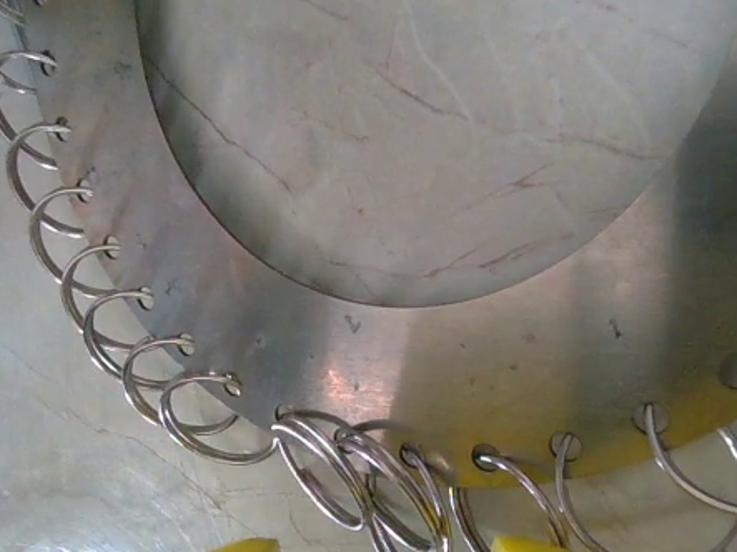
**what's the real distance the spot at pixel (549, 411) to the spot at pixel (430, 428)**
roughly 20mm

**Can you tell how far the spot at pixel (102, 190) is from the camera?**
That's 126mm.

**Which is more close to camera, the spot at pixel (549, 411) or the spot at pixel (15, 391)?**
Pretty sure it's the spot at pixel (549, 411).

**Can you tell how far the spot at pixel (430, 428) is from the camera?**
Estimated at 101mm.

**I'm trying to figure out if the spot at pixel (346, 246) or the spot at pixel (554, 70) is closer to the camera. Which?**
That would be the spot at pixel (554, 70).

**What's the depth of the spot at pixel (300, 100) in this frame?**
103mm, roughly.

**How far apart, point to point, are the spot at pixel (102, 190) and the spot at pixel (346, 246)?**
About 54mm, straight-line.

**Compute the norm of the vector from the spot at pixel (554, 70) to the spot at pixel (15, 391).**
Estimated: 145mm.

